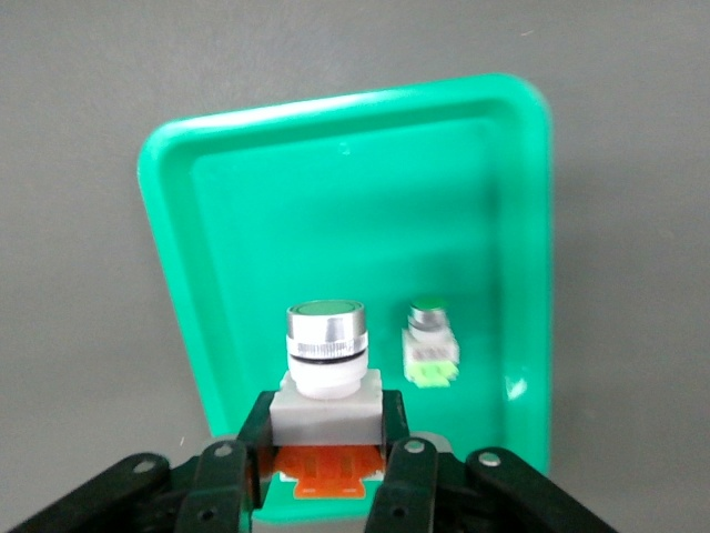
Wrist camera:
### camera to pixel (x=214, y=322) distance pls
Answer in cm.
approximately 32.4 centimetres

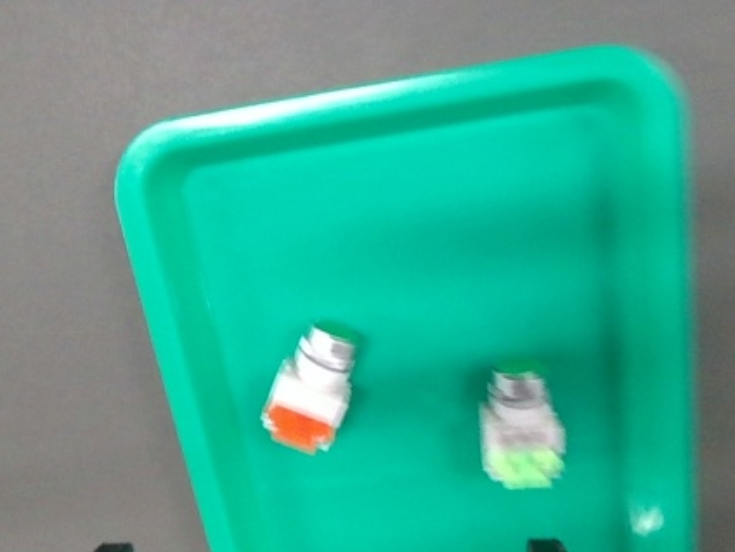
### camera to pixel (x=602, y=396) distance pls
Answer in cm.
approximately 36.4 centimetres

